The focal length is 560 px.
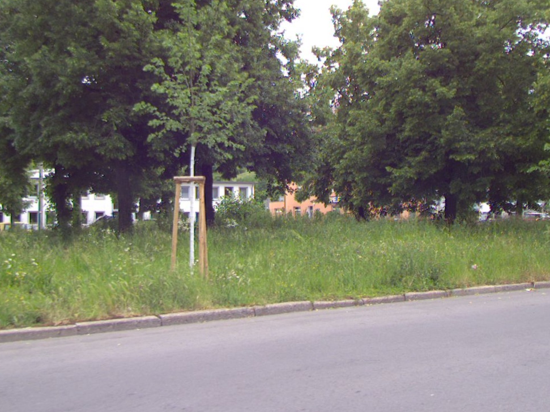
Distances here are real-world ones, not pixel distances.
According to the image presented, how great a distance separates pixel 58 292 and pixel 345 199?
978 inches

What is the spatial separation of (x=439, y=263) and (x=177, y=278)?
17.2ft

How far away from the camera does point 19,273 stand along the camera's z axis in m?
8.87

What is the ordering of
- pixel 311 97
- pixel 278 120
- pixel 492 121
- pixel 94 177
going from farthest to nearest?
pixel 94 177
pixel 492 121
pixel 311 97
pixel 278 120

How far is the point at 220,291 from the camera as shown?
8.28 m

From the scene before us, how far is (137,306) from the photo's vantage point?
7.20m

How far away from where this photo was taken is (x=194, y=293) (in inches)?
308

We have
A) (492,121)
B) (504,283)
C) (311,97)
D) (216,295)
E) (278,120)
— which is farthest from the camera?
(492,121)

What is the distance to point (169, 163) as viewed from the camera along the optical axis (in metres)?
25.2

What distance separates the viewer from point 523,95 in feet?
89.4

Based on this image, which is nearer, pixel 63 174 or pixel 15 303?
pixel 15 303

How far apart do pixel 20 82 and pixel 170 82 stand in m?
11.1

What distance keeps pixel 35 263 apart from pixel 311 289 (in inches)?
182

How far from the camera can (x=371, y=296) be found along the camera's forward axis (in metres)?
9.20

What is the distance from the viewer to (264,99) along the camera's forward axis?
62.9ft

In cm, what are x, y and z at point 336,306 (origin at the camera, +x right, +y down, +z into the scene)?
(90, 143, 832)

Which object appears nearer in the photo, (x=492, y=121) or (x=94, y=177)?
(x=492, y=121)

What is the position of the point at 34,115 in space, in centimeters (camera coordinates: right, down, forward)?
(-770, -277, 1743)

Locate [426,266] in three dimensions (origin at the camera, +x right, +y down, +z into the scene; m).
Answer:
(2.87, 1.11, 10.81)

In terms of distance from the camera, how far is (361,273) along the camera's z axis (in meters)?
10.2

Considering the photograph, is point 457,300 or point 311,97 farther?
point 311,97

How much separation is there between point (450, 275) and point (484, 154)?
560 inches

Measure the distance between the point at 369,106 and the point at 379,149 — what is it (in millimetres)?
3776
